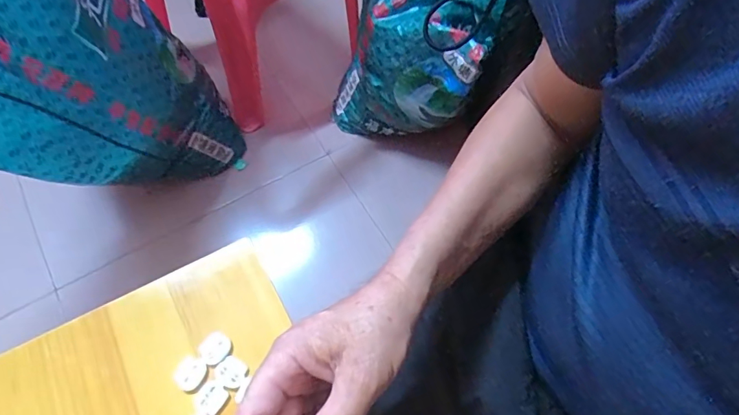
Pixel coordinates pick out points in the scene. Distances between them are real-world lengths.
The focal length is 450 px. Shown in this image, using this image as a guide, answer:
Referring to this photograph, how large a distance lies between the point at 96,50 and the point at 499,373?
67.0cm

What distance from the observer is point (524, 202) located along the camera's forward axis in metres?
0.361

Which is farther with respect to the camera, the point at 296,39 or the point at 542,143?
the point at 296,39

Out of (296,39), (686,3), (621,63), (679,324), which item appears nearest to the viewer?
(686,3)

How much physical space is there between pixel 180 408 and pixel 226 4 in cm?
78.4

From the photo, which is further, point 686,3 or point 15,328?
point 15,328

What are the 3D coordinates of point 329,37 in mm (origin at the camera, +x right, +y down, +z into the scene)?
(-103, -432, 1140)

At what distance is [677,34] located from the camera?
0.200 metres

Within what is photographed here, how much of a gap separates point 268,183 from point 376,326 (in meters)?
0.749

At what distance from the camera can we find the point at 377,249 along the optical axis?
106.4 centimetres

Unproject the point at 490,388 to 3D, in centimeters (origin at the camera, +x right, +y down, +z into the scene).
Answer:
(10.3, 15.3, 38.1)

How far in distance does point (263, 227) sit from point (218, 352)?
0.630 metres

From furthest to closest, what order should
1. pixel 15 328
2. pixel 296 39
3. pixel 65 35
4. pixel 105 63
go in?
1. pixel 296 39
2. pixel 15 328
3. pixel 105 63
4. pixel 65 35

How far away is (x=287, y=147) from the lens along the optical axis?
3.304 ft

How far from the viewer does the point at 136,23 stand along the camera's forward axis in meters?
0.720

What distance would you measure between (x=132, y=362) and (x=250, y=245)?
62.1 centimetres

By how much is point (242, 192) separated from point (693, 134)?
0.860 meters

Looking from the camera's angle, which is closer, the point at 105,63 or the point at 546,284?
the point at 546,284

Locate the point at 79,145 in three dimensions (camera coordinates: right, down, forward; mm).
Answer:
(-440, -95, 684)

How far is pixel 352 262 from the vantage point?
1.044m

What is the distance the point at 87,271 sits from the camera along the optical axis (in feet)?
2.891

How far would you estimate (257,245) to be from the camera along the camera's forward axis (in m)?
0.961

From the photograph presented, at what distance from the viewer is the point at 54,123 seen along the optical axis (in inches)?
24.72
